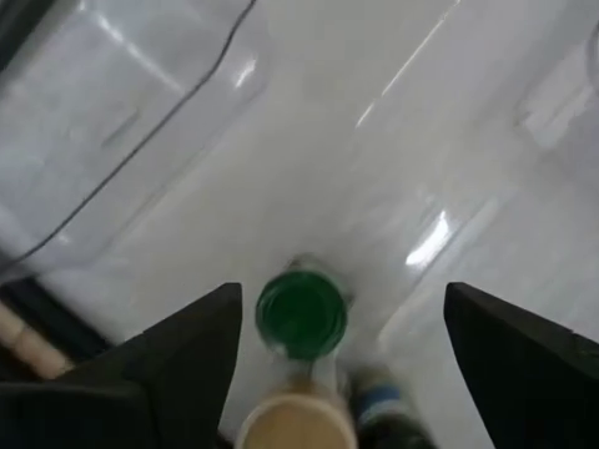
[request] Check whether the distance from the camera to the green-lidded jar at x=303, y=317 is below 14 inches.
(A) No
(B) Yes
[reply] (B)
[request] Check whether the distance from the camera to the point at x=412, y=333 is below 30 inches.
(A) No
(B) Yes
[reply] (B)
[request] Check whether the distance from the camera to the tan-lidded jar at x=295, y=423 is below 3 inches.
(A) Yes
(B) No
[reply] (B)
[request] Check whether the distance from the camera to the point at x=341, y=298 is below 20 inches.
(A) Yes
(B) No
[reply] (A)
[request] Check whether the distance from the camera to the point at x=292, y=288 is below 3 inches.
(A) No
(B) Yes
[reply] (A)
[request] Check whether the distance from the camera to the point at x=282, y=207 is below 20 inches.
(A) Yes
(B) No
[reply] (A)
